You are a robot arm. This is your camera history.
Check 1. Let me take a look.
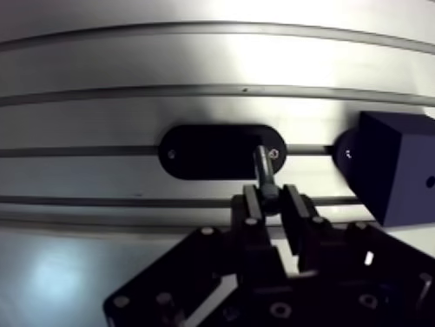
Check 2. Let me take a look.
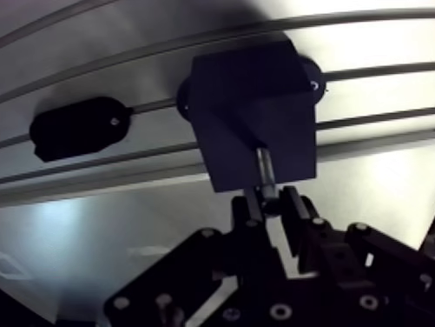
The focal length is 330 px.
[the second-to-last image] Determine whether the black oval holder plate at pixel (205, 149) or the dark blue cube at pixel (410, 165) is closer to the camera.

The dark blue cube

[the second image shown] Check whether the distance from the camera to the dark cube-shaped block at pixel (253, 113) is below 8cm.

No

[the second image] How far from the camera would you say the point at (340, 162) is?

30.3cm

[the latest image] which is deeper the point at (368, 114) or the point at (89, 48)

The point at (368, 114)

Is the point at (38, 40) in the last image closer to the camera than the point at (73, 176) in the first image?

Yes

